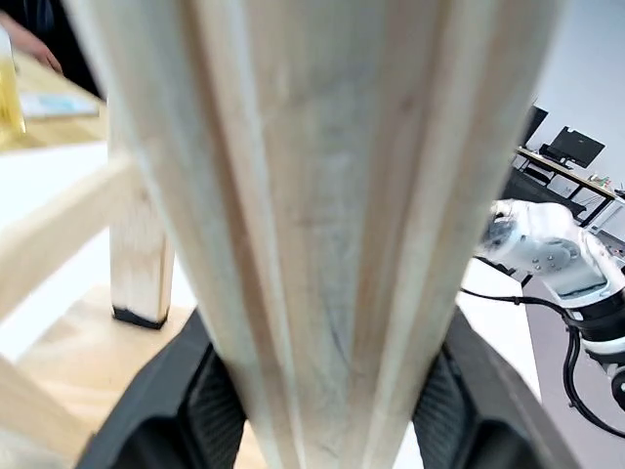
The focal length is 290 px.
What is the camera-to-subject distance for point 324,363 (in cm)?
6.1

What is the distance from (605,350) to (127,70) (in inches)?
15.03

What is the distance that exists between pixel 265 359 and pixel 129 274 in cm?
19.2

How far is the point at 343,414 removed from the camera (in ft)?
0.230

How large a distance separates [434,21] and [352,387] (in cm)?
6.3

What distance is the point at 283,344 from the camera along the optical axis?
5.9cm

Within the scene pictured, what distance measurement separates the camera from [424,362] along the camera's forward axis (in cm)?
6.2

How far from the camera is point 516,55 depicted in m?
0.034

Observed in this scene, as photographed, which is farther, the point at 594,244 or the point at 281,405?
the point at 594,244

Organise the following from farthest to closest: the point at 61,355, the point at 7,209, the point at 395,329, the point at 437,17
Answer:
the point at 7,209
the point at 61,355
the point at 395,329
the point at 437,17

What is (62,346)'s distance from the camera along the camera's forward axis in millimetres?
215

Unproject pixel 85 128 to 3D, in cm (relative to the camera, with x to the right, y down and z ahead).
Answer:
(-41.8, -22.9, 52.0)

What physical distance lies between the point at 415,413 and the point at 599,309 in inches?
11.25

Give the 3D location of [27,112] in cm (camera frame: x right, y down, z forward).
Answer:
(-48.5, -23.9, 47.9)

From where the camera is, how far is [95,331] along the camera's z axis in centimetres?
22.8

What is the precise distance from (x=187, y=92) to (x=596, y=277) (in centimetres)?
33.4

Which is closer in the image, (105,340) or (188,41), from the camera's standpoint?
(188,41)

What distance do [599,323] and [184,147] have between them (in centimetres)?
35.3

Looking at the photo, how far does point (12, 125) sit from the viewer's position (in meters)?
0.431

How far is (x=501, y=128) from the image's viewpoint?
38 mm

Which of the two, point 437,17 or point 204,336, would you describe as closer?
point 437,17

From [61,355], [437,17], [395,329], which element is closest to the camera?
[437,17]

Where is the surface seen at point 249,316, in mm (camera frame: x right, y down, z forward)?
(-14, 11, 56)
